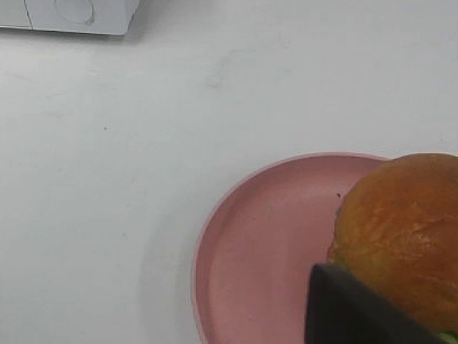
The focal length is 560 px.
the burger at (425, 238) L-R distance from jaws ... right by 14 cm
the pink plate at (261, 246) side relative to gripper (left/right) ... right
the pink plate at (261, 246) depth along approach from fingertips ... 24 cm
